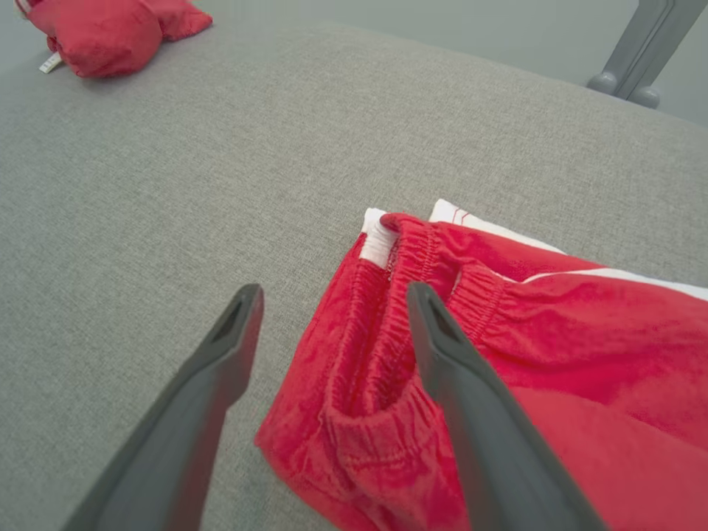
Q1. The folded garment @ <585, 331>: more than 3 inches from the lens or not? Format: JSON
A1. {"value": true}

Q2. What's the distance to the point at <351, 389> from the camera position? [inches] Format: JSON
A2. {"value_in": 5.2}

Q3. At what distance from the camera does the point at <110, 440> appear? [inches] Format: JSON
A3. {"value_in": 6.3}

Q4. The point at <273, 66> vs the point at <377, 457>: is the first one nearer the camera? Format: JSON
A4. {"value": false}

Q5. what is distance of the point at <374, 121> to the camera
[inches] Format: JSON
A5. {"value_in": 10.7}

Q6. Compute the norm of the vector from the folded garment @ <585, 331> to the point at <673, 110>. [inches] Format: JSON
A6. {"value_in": 25.3}

